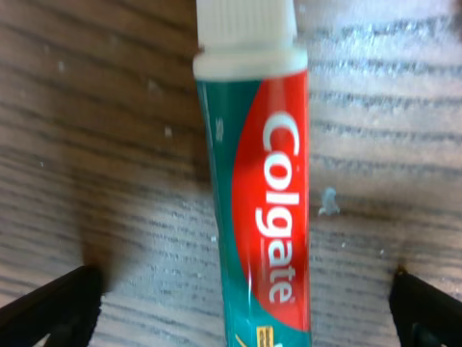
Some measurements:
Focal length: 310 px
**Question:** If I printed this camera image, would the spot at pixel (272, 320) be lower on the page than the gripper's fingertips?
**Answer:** yes

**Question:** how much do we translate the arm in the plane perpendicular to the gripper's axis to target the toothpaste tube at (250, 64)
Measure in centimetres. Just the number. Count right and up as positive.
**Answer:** (+0.2, +6.6)

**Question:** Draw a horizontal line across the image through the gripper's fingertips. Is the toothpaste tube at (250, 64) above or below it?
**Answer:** above

